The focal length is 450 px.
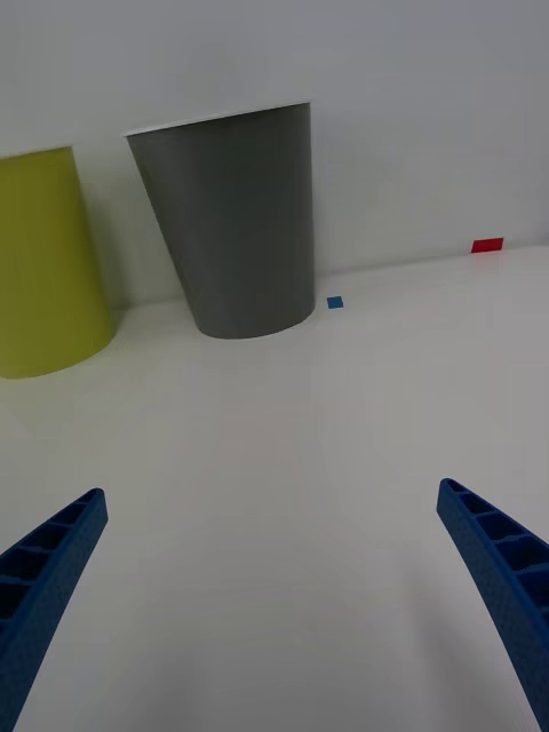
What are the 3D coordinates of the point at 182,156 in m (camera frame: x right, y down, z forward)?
(-0.085, -0.198, 0.418)

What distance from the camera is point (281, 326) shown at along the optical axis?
531mm

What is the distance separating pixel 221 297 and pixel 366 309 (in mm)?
177

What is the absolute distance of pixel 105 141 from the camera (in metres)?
0.564

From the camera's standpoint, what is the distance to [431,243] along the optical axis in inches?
25.77

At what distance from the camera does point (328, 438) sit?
346 millimetres

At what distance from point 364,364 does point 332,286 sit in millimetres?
224

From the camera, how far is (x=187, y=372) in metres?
0.474

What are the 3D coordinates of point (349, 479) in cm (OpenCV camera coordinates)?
(5.2, 7.7, 30.5)

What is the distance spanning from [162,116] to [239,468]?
458mm

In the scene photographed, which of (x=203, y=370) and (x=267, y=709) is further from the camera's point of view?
(x=203, y=370)

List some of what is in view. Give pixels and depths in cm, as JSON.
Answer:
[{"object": "gray bin", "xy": [240, 229], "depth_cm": 45.8}]

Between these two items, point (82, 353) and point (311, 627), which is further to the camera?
point (82, 353)

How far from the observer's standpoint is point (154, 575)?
26.2 centimetres

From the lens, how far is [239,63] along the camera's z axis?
0.527 metres

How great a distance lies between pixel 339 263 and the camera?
66.6 centimetres

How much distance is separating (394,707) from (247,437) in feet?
0.683

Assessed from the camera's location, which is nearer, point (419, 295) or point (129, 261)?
point (419, 295)
